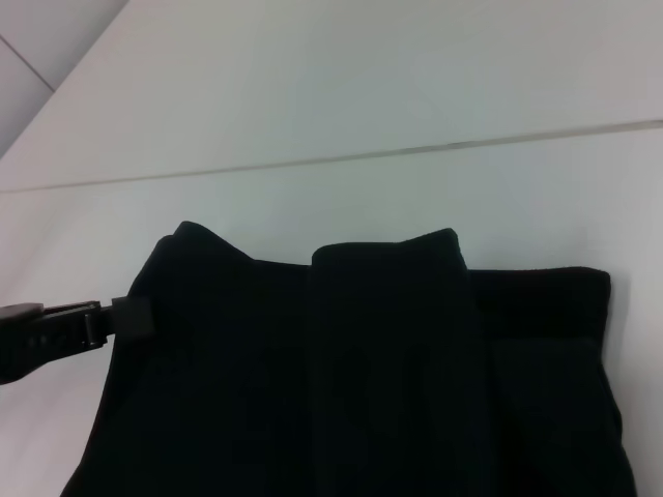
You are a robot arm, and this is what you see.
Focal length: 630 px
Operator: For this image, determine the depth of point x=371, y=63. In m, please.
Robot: The distance between the lens and point x=371, y=63 is 0.468 metres.
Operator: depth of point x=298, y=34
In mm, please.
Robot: The distance between the lens and point x=298, y=34 is 557 millimetres.
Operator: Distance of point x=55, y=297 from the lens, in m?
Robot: From where the picture was taken, point x=55, y=297 is about 0.481 metres away.
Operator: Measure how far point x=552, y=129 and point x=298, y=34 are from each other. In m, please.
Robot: Point x=298, y=34 lies at a distance from point x=552, y=129 of about 0.296 metres.
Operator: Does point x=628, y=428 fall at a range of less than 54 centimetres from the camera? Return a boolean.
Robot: True
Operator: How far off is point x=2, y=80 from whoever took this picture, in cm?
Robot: From the viewpoint of this photo, point x=2, y=80 is 77.8 centimetres away.
